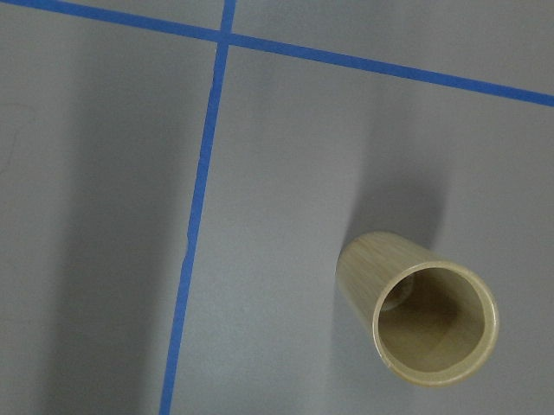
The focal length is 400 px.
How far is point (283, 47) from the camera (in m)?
0.357
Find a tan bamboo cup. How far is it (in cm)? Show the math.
Position in the image: (429, 313)
Edges: (380, 232), (467, 377)
Apparent size = √((467 - 380)² + (377 - 232)²) = 169 px
Actual size ≈ 13.6 cm
Depth = focal length × actual size / apparent size = 400 × 13.6 / 169 = 32.2 cm
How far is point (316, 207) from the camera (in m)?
0.372
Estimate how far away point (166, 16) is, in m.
0.350
